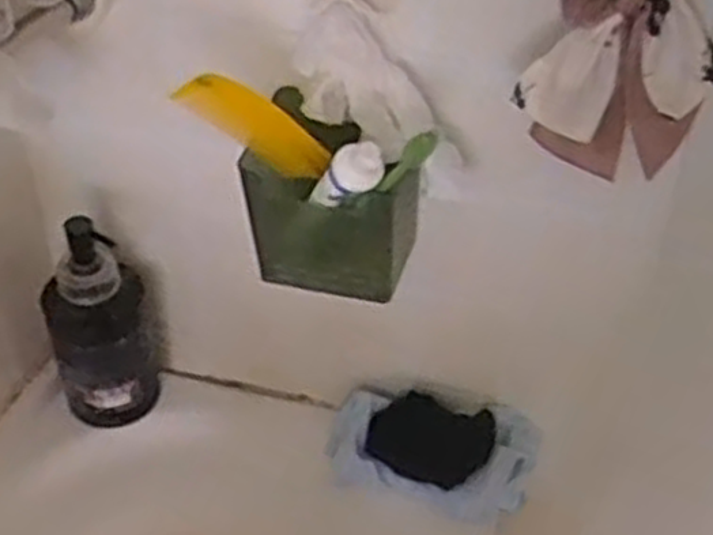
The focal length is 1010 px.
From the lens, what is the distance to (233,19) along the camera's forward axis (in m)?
0.710

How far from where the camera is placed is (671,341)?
0.902 m

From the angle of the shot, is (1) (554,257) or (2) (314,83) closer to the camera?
(2) (314,83)

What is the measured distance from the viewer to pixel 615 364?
0.924 m

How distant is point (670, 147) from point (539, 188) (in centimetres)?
18.4

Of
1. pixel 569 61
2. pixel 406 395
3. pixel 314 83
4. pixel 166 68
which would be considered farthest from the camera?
pixel 406 395

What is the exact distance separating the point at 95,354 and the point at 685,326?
511mm

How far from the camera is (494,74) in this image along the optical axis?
66.0cm

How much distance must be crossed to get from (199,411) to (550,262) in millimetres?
338

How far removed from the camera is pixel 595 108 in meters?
0.607

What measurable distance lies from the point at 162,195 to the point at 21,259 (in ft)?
0.481

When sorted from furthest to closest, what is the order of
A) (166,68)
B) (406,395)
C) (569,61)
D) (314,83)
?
(406,395)
(166,68)
(314,83)
(569,61)

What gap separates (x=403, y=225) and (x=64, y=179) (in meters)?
0.309

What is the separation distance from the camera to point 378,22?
0.671m

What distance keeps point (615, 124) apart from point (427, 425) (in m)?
0.312

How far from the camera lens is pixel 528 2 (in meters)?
0.628

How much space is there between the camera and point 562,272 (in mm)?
861

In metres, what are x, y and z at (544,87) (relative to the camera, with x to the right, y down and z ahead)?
(0.114, -0.109, 0.603)

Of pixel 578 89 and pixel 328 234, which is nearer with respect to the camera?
pixel 578 89

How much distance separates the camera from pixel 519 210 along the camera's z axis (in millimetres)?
816

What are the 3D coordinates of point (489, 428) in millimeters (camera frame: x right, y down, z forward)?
(108, 131, 814)

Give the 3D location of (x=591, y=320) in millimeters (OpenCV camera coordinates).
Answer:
(213, 48, 898)

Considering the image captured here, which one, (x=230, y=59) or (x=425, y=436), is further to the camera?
(x=425, y=436)
